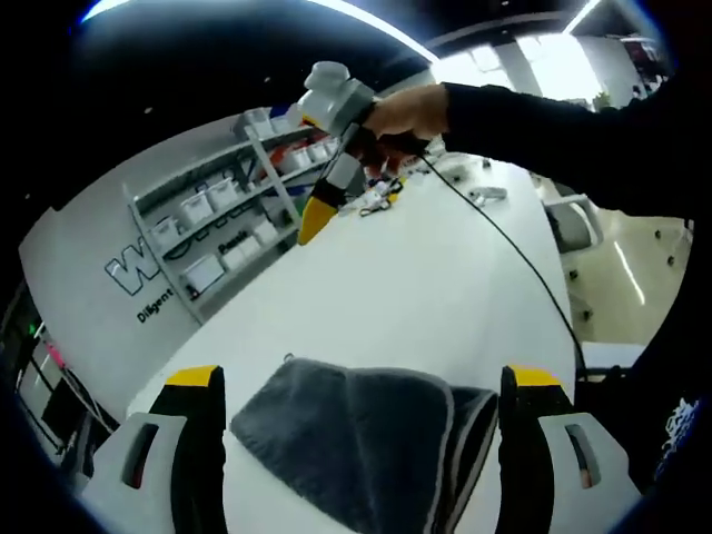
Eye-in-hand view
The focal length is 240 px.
Find the distance between the point at <264, 265> and the camera. Give it in centimeters. No need to be exact. 289
Find the distance between the point at <237, 156> and the camera. Give it in centimeters. No need to be exact. 233
Find the distance between the point at <345, 152> and the camera. Give it in centimeters. No need to be exact. 21
Find the distance between the point at <504, 264> and the camera. Give it in centimeters. No need to be exact. 37
Find the distance between the point at <253, 135> and the camera. Give it in centimeters. No need to be exact. 214
